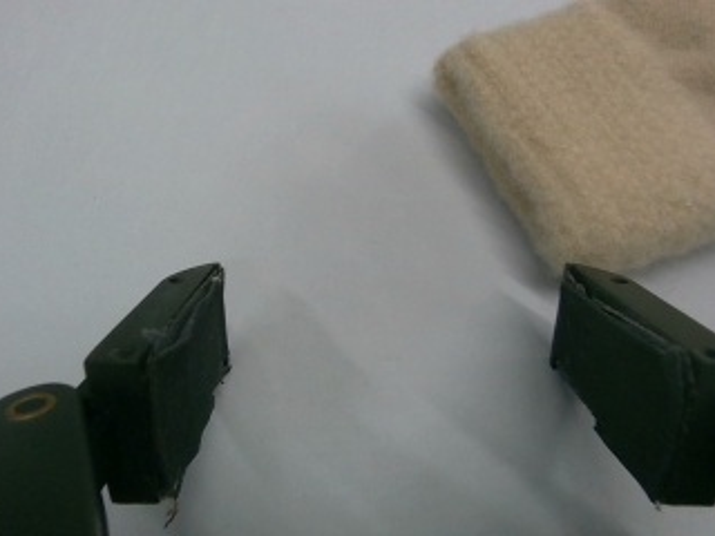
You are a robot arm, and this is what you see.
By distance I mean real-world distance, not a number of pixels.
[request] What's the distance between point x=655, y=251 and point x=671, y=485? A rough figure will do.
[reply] 0.06 m
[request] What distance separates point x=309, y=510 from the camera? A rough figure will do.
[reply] 0.09 m
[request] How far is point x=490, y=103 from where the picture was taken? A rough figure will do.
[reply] 0.13 m
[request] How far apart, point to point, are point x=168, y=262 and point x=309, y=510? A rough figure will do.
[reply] 0.07 m
